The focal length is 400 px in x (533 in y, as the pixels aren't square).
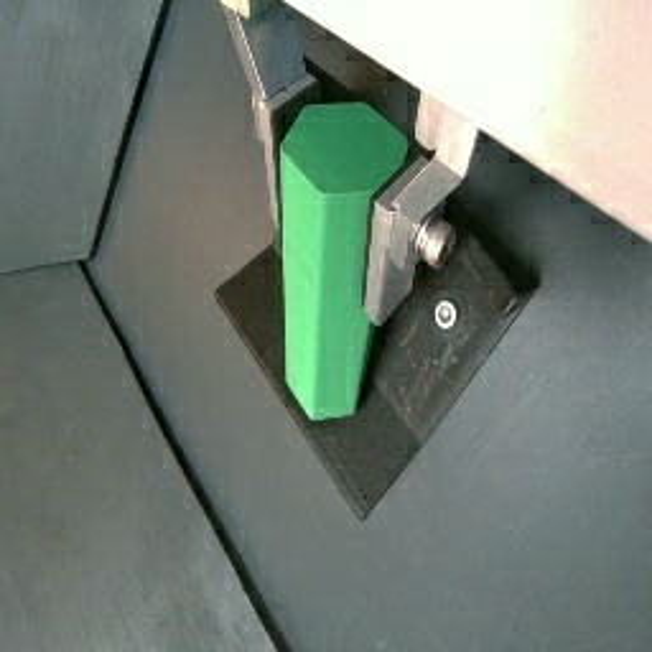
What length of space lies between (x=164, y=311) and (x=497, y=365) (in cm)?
23.7

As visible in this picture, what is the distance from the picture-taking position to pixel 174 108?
0.282 m

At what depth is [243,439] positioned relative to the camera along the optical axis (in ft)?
0.884

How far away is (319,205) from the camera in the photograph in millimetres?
117

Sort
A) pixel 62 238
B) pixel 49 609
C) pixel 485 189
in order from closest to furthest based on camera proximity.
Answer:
pixel 485 189 < pixel 49 609 < pixel 62 238

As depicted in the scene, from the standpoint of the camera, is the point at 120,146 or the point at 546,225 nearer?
the point at 546,225

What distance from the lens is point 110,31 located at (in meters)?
0.275

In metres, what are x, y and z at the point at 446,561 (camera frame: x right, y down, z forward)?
(0.064, 0.089, 0.198)

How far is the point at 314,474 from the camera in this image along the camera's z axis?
0.239 metres

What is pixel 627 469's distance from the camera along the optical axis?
15.6 centimetres

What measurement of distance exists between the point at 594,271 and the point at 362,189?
0.106m

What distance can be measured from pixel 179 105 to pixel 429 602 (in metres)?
0.283

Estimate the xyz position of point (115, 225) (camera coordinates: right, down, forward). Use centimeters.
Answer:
(-17.0, -6.3, 33.1)

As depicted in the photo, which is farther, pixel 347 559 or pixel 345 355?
pixel 347 559

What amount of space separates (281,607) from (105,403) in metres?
0.180

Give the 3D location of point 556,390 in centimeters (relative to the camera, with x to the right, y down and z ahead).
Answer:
(10.1, 2.1, 16.7)

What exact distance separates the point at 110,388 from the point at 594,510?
322 mm

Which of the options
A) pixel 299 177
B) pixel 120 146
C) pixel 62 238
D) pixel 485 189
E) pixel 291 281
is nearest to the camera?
pixel 299 177

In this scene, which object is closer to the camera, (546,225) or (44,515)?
(546,225)

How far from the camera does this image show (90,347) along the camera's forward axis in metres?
0.331

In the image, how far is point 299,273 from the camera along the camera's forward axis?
0.467 feet

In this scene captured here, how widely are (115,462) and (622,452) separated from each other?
12.19 inches

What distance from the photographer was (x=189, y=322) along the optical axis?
0.950ft
